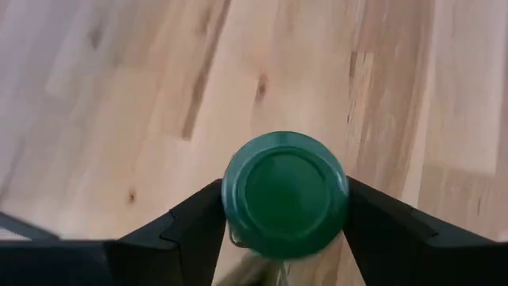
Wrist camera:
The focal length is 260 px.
Input: What's the grasp width for the green lid, in cm? No need to be exact.
Output: I'd estimate 4 centimetres.
